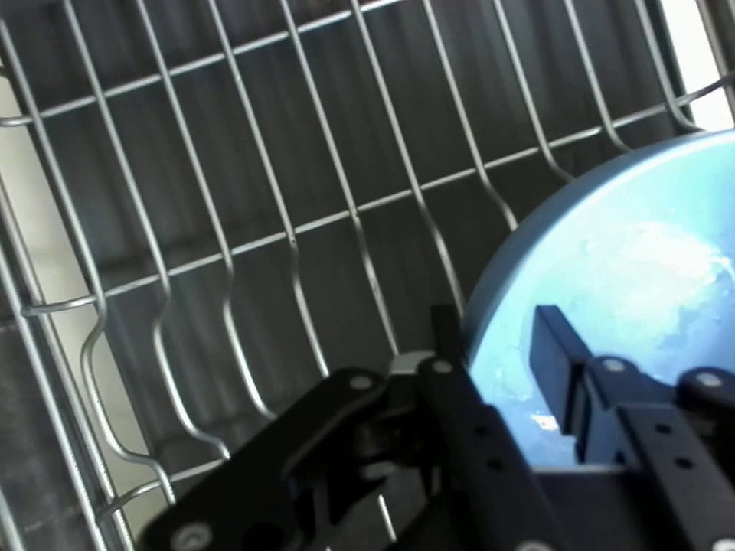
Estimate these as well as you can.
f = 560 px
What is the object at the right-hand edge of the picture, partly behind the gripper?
It is a round, light blue dish resembling a bowl or plate.
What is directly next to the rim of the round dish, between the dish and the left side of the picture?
A metal wire rack
Tell me the distance from the viewpoint to the rack at (393, 201). [cm] A rough figure will do. Digits only.
27
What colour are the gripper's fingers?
The gripper's fingers are black.
I want to know how far the rack at (393, 201) is from the spot at pixel (108, 395). [cm] A rough figure will do. Digits only.
17
If you measured straight from the spot at pixel (411, 138) to the spot at pixel (250, 454) with a ruler, what would you get in cm? A rough figure will do. Digits only.
20
